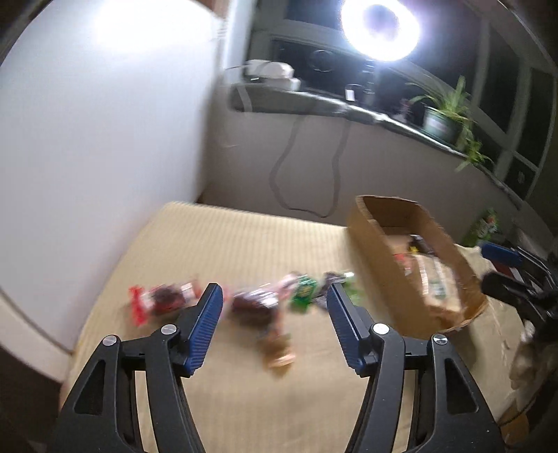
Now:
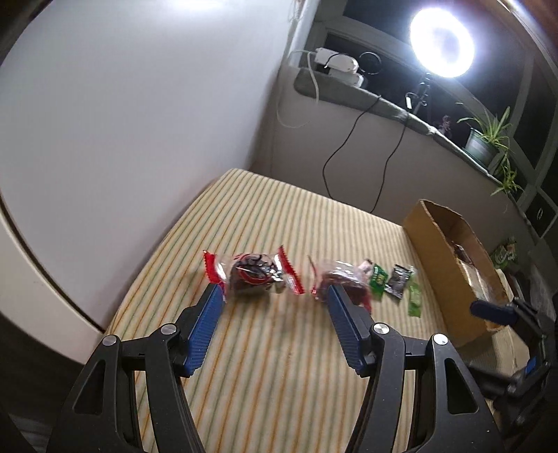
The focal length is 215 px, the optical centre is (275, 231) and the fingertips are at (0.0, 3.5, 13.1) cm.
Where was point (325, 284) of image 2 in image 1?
[233, 306]
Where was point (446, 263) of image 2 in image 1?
[387, 262]
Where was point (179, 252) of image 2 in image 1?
[118, 289]
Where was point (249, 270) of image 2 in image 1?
[163, 300]
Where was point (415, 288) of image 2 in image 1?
[354, 293]
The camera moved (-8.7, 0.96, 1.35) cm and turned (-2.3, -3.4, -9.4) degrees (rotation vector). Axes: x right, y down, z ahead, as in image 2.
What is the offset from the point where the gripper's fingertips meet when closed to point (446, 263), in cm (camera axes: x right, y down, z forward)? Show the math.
Same point in image 1: (387, 262)
Lens distortion: too large to triangulate
Depth by eye ≈ 23.0 cm
Right of the camera ≈ 24.2 cm
Down from the camera ≈ 4.6 cm
Offset = (right, down, depth) - fingertips = (24.2, 4.6, 23.0) - (0.0, 3.5, 13.1) = (24.2, 1.1, 9.9) cm
Between the fingers? no
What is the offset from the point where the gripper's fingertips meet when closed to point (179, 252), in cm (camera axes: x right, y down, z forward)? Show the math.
Same point in image 1: (118, 289)
Lens distortion: too large to triangulate
Depth by eye ≈ 19.8 cm
Right of the camera ≈ -9.6 cm
Down from the camera ≈ 2.1 cm
Offset = (right, down, depth) - fingertips = (-9.6, 2.1, 19.8) - (0.0, 3.5, 13.1) = (-9.6, -1.4, 6.7) cm
Between the fingers? no
